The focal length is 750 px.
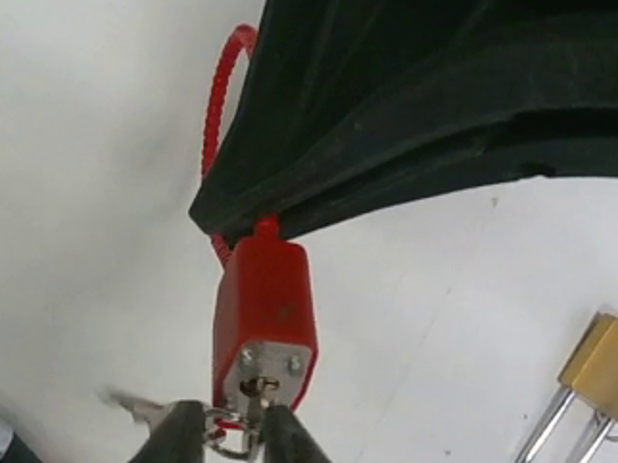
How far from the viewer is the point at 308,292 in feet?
0.53

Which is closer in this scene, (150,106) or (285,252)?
(285,252)

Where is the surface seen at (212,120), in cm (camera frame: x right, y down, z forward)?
(-3.5, -3.9, 27.3)

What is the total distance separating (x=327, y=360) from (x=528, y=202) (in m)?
0.13

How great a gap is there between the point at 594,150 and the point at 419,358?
0.753ft

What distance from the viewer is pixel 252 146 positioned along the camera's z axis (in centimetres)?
18.3

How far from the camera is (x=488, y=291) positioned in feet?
1.24

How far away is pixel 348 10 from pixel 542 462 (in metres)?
0.34

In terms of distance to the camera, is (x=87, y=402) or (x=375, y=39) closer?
(x=375, y=39)

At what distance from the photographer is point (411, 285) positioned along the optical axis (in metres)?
0.35

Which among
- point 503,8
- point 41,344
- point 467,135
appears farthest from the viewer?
point 41,344

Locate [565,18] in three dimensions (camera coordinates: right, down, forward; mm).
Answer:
(36, -30, 114)

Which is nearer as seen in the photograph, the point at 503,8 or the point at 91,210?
the point at 503,8

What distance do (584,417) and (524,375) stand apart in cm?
6.6

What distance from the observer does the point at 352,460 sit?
0.35 metres

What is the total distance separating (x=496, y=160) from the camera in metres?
0.16

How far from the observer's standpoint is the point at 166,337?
285mm

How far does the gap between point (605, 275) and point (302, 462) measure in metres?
0.36

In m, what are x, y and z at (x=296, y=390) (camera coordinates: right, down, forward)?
(-0.003, 0.034, 0.157)

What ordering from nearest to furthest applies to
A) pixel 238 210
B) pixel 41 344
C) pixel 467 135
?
pixel 467 135 → pixel 238 210 → pixel 41 344

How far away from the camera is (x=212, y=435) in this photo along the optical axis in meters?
0.16

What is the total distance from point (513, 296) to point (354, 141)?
0.26m

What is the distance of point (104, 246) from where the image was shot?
0.870 ft
